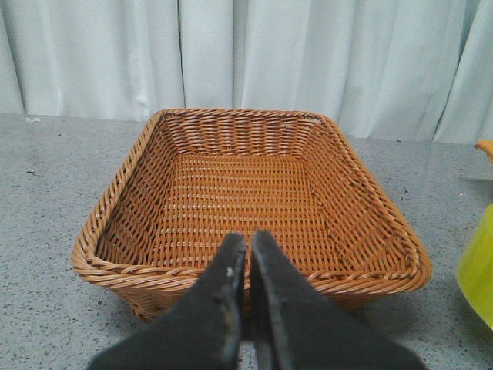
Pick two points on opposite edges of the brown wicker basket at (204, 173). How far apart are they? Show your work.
Real size ≈ 24.6 cm
Edges: (88, 219), (391, 201)
Size in the image = √((391 - 88)² + (219 - 201)²) = 304 px
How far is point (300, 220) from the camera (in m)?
0.391
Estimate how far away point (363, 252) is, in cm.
31.9
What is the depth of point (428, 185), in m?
0.510
